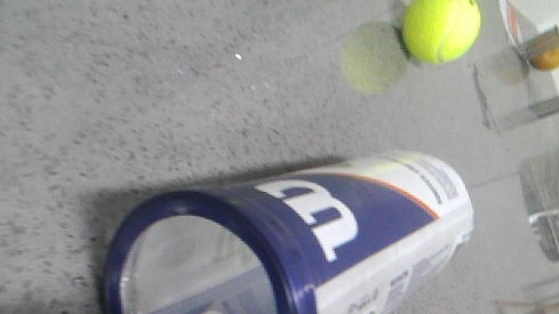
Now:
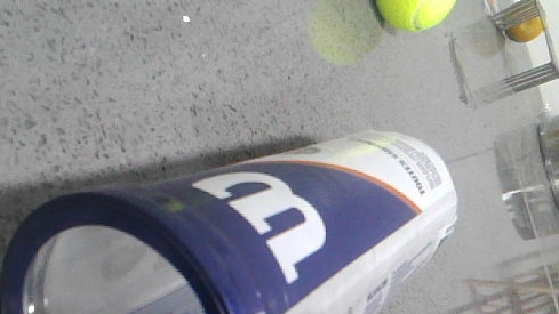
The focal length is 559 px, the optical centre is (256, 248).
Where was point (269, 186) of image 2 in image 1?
[313, 190]
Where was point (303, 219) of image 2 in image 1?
[340, 216]
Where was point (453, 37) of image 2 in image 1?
[476, 67]
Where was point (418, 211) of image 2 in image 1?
[436, 217]
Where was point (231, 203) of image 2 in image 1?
[285, 201]
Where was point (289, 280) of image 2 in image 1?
[330, 259]
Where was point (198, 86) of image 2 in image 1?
[248, 113]
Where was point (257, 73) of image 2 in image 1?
[296, 102]
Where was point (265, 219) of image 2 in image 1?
[311, 214]
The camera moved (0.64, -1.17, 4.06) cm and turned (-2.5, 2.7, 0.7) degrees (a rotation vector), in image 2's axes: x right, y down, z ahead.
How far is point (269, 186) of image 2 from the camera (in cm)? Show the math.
Same point in image 1: (313, 190)
Lens distortion: small
With the camera's turn undone = (313, 190) rotated by (2.5, -2.7, -0.7) degrees = (286, 165)
Shift in y = 165 - 186 = -21 px
Pixels from centre = 165 - 248 = -83 px
Depth = (focal length * move down - pixels from centre * move ahead) / shift = (559 * (-1.17) - (-83) * 4.06) / (-21) = (-654.03 - (-336.98)) / (-21) = -317.05 / (-21) = 15.1 cm
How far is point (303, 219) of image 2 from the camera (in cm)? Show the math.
Same point in image 1: (340, 216)
Lens distortion: small
With the camera's turn undone = (340, 216) rotated by (2.5, -2.7, -0.7) degrees = (313, 191)
Shift in y = 191 - 219 = -28 px
Pixels from centre = 191 - 248 = -57 px
Depth = (focal length * move down - pixels from centre * move ahead) / shift = (559 * (-1.17) - (-57) * 4.06) / (-28) = (-654.03 - (-231.42)) / (-28) = -422.61 / (-28) = 15.1 cm
